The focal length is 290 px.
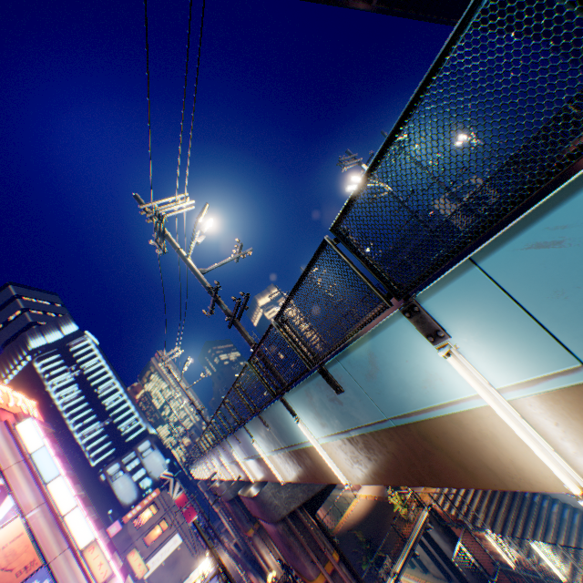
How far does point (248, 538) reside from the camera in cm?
2367

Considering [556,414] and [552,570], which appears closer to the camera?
[556,414]

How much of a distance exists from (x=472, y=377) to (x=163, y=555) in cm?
6174

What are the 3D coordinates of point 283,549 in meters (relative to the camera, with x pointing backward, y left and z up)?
(-13.81, 0.37, -12.24)

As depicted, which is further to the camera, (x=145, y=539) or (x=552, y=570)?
(x=145, y=539)

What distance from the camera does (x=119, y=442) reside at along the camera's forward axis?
73.0 metres

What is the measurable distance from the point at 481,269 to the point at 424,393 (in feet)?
6.46

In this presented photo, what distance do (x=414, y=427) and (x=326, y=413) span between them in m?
2.10

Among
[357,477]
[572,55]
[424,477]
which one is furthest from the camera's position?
[572,55]

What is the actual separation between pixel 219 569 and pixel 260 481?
149 inches

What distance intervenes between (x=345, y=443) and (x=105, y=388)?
90.8m

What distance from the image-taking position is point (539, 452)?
116 inches

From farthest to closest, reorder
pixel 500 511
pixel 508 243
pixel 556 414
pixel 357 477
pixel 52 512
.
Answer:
pixel 52 512
pixel 500 511
pixel 357 477
pixel 556 414
pixel 508 243

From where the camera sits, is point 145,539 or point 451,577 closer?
point 451,577

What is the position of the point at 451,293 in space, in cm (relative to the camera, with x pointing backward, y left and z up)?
(-296, -163, -2)

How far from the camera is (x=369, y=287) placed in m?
3.54

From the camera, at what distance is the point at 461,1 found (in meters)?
21.5

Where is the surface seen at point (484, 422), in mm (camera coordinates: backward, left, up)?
(-3428, -2266, -1537)

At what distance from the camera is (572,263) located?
86.0 inches

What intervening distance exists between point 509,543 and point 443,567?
27.3 feet

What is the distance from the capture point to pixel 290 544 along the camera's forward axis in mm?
12719

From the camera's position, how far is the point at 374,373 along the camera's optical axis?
4379 mm

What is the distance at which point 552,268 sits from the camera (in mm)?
2281
